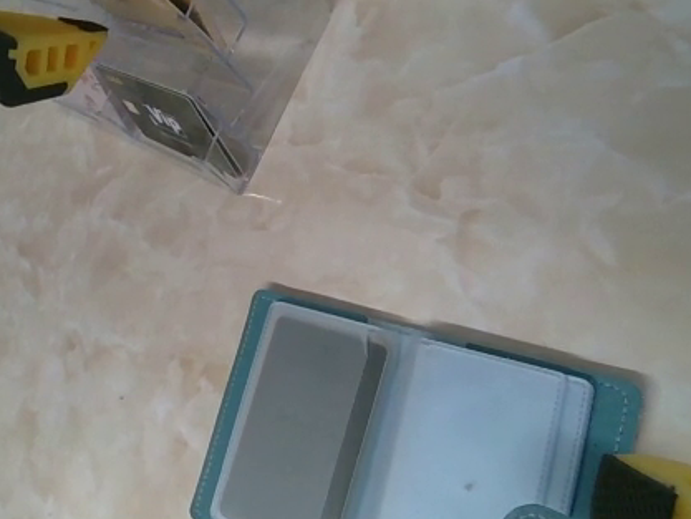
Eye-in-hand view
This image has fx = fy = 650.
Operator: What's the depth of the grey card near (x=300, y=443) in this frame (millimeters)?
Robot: Approximately 259 millimeters.
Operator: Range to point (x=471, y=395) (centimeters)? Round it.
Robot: The depth is 23 centimeters.
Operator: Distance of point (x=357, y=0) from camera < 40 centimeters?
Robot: Yes
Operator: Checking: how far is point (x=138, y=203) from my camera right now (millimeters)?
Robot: Roughly 364 millimeters from the viewpoint.
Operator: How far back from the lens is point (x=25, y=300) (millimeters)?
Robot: I'd say 398 millimeters.
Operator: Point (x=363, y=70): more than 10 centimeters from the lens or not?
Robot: Yes
